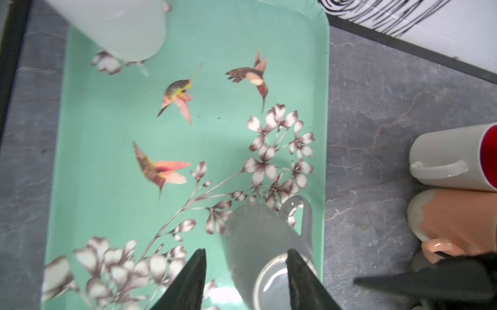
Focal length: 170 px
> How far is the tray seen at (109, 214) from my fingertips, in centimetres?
18.5
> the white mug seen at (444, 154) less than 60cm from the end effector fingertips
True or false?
True.
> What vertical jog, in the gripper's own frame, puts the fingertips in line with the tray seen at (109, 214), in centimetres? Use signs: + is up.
-5.4
